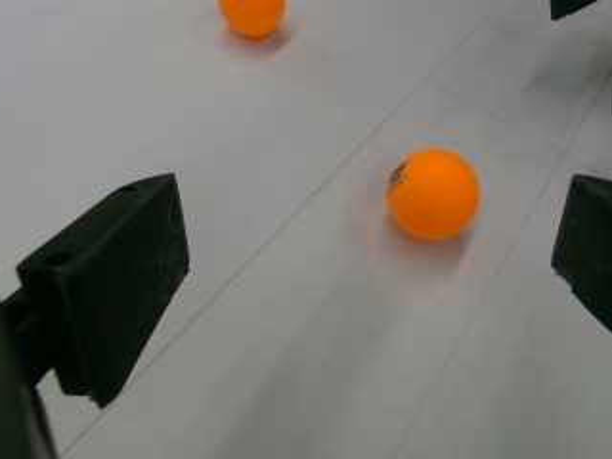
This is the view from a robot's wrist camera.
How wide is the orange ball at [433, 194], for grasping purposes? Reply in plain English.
Measured across, the orange ball at [433, 194] comes to 3.8 cm.
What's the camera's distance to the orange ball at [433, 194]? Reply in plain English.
In this image, the depth of the orange ball at [433, 194] is roughly 16.8 cm.
